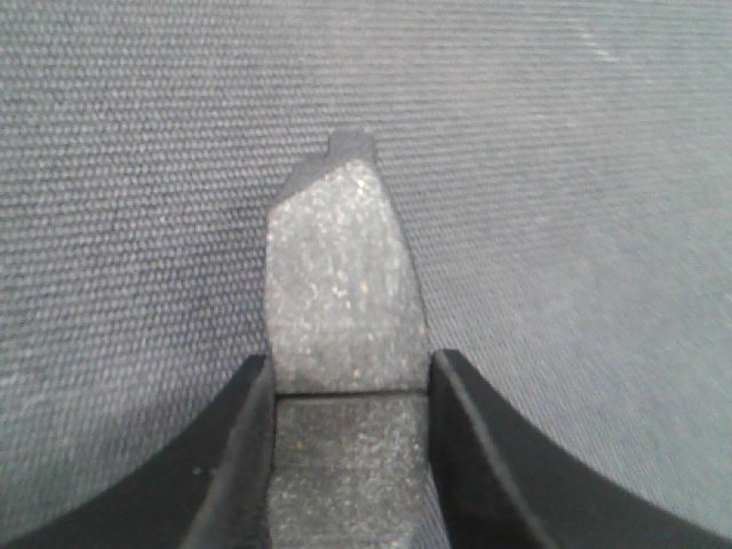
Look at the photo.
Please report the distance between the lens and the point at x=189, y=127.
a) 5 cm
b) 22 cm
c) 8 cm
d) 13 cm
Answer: d) 13 cm
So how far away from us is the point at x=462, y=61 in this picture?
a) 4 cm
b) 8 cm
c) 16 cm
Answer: c) 16 cm
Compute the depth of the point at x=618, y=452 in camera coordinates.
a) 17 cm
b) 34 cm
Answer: a) 17 cm
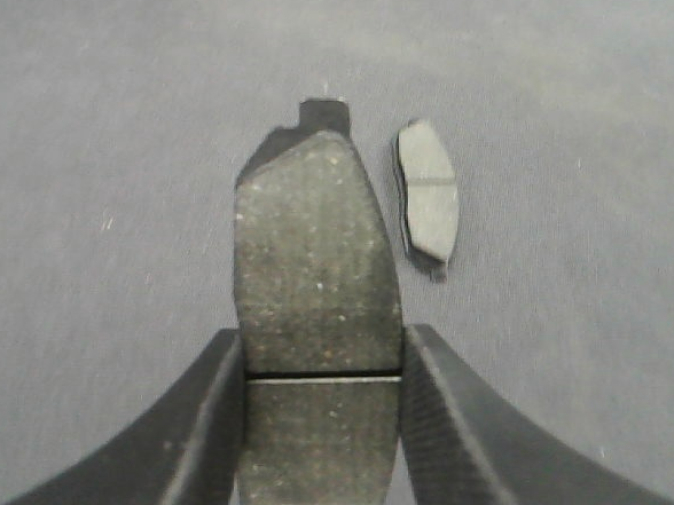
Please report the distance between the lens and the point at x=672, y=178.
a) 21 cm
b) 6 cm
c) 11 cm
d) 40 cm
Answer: d) 40 cm
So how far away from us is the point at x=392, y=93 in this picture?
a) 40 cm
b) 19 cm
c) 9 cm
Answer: a) 40 cm
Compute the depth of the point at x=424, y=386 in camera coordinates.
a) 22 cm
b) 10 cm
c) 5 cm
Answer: b) 10 cm
